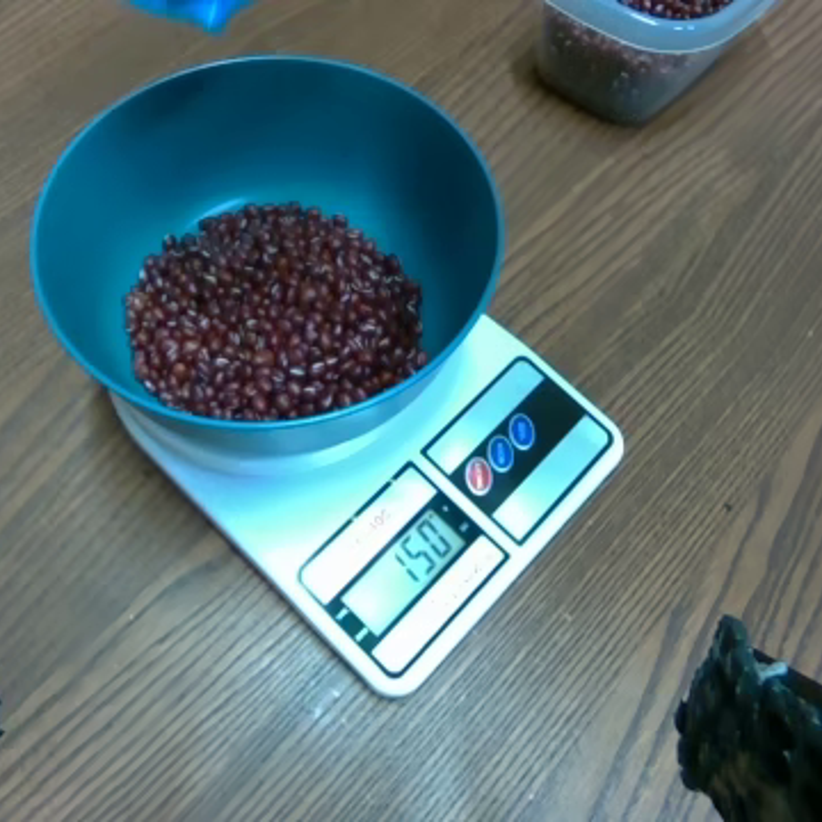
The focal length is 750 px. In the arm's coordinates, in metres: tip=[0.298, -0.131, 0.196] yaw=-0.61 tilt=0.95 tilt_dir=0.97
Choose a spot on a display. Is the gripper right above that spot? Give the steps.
Display: pixel (428, 546)
Going straight down, the gripper lands at: (351, 763)
Error right in the picture ≈ 0.030 m
Error up in the picture ≈ 0.078 m
Picture right, in the arm's axes = (cos(yaw), sin(yaw)) = (cos(-0.61), sin(-0.61)) = (0.820, -0.573)
Picture up, in the arm's axes = (-sin(yaw), cos(yaw)) = (0.573, 0.820)
Move = error right × picture right + error up × picture up = 0.030 × (0.820, -0.573) + 0.078 × (0.573, 0.820) = (0.069, 0.047) m
Goal = tip + move = (0.298, -0.131) + (0.069, 0.047) = (0.367, -0.084) m
Length of the move = √(0.069² + 0.047²) = 0.083 m
Lined up (within 0.02 m)? 0.083 ≥ 0.02, so no
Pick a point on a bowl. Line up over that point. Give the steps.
Bowl: pixel (254, 129)
Going straight down, the gripper lands at: (351, 763)
Error right in the picture ≈ -0.045 m
Error up in the picture ≈ 0.244 m
Picture right, in the arm's axes = (cos(yaw), sin(yaw)) = (cos(-0.61), sin(-0.61)) = (0.820, -0.573)
Picture up, in the arm's axes = (-sin(yaw), cos(yaw)) = (0.573, 0.820)
Move = error right × picture right + error up × picture up = -0.045 × (0.820, -0.573) + 0.244 × (0.573, 0.820) = (0.103, 0.226) m
Goal = tip + move = (0.298, -0.131) + (0.103, 0.226) = (0.401, 0.095) m
Length of the move = √(0.103² + 0.226²) = 0.248 m
Lined up to begin with (within 0.02 m)? 0.248 ≥ 0.02, so no
